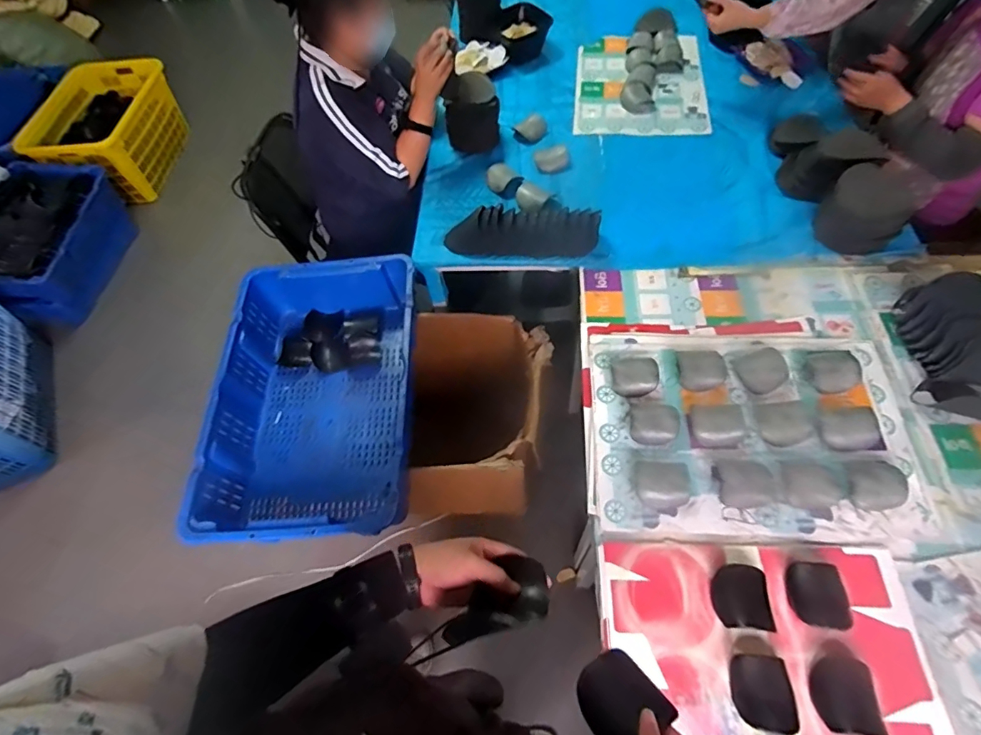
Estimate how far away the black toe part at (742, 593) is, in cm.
76.1
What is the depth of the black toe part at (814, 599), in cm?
76.0
